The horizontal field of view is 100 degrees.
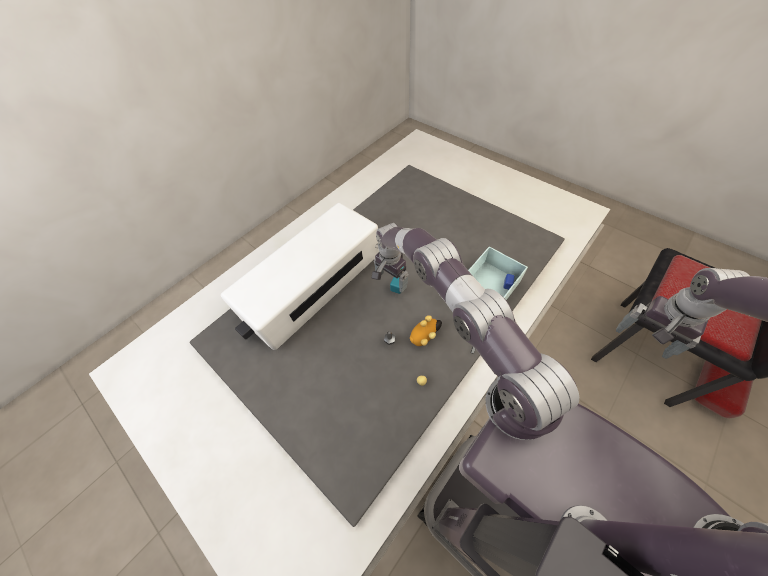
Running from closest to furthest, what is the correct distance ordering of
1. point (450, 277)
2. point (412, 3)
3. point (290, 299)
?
point (450, 277) → point (290, 299) → point (412, 3)

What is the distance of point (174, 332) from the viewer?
4.014 ft

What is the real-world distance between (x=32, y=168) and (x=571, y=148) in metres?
3.239

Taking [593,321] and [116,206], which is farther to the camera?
[593,321]

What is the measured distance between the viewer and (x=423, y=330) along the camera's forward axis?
111.4cm

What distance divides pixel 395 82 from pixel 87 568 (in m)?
3.718

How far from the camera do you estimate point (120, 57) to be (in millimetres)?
1475

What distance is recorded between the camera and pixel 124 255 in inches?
76.22

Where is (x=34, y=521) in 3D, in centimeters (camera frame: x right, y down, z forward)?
(-167.0, 111.6, 154.9)

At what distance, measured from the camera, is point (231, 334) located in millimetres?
1191

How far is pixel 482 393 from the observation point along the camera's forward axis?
1043mm

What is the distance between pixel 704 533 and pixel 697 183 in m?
2.681

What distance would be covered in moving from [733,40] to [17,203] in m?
3.553

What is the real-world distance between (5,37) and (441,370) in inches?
79.32

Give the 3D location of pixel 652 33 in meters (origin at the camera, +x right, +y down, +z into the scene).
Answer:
(1.506, -1.427, 1.818)

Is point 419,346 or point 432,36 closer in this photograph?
point 419,346

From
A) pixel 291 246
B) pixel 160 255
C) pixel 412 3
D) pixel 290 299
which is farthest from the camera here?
pixel 412 3

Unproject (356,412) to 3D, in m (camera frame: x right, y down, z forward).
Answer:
(-0.086, 0.391, 1.017)

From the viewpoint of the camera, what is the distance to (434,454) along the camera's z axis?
95.3 centimetres

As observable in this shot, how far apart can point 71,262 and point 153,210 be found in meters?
0.486

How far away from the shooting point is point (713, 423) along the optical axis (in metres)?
1.635

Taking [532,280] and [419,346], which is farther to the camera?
[532,280]

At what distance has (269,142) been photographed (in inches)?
89.59
